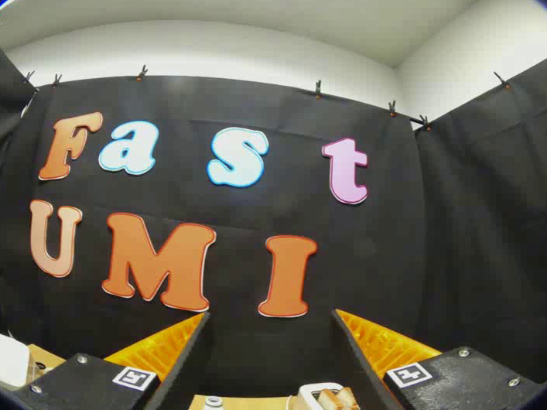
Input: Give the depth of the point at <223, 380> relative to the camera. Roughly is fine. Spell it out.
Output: fifty-nine centimetres
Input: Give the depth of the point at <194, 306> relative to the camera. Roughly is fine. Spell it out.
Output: sixty-four centimetres
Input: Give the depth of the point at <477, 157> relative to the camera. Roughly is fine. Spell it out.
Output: sixty-eight centimetres
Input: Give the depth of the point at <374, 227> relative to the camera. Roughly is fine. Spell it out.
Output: eighty-two centimetres
